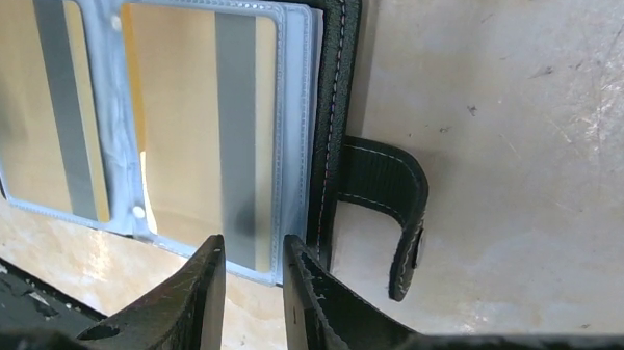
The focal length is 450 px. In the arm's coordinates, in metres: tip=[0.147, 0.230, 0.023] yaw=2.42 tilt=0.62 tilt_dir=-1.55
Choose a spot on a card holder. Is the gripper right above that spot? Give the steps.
Card holder: at (163, 78)
Spot straight below the gripper: (258, 238)
Error right in the picture ≈ -0.033 m
Error up in the picture ≈ 0.051 m
Picture right, in the arm's axes = (cos(yaw), sin(yaw)) = (cos(2.42), sin(2.42)) = (-0.751, 0.661)
Picture up, in the arm's axes = (-sin(yaw), cos(yaw)) = (-0.661, -0.751)
Move = error right * picture right + error up * picture up = -0.033 * (-0.751, 0.661) + 0.051 * (-0.661, -0.751) = (-0.009, -0.060) m
Target = tip + move = (0.147, 0.230) + (-0.009, -0.060) = (0.138, 0.170) m
Length of the move = sqrt((-0.009)^2 + (-0.060)^2) = 0.061 m
Lined up (within 0.02 m)? 0.061 >= 0.02, so no
